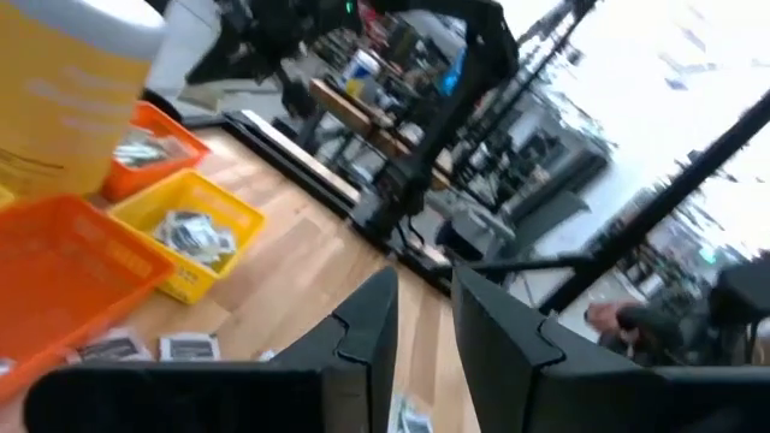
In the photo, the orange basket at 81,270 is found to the left of the gripper.
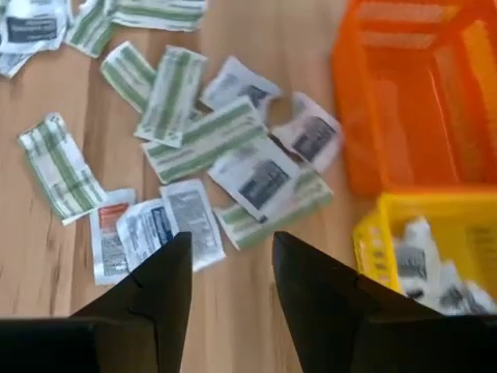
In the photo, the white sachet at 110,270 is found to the left of the gripper.
